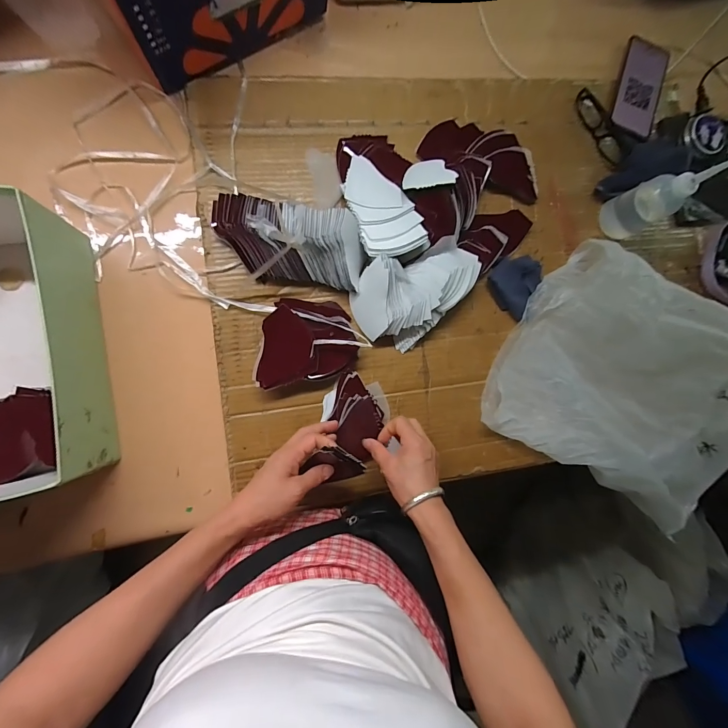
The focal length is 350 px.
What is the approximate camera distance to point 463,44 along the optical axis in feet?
1.812

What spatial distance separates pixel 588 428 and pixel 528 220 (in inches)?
12.91

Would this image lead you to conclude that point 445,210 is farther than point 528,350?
No

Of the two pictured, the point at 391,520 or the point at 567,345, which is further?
the point at 567,345

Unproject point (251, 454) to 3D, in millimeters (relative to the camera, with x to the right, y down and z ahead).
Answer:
(-153, 122, 477)

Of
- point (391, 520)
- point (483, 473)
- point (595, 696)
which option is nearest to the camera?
point (391, 520)

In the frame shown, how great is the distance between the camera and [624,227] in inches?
22.14

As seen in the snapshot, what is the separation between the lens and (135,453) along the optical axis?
459 millimetres

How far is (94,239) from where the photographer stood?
459 mm

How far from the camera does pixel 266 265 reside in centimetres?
44.3

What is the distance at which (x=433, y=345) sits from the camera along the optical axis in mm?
527

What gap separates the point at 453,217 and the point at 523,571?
123.2 centimetres

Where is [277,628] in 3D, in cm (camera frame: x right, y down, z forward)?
(-7.0, 21.3, 28.3)

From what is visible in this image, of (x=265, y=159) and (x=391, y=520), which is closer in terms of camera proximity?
(x=391, y=520)

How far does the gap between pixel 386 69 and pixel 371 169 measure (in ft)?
0.609

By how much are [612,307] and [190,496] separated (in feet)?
2.047

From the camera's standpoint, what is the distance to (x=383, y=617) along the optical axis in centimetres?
31.8

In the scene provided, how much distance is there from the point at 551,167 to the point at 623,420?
421mm

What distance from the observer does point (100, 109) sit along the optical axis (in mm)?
466

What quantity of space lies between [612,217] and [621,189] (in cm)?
4.1

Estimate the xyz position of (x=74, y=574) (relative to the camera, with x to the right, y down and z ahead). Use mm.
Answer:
(-572, 415, 695)

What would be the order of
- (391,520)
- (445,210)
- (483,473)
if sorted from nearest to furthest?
(391,520) → (445,210) → (483,473)

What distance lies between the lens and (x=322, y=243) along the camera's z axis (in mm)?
450
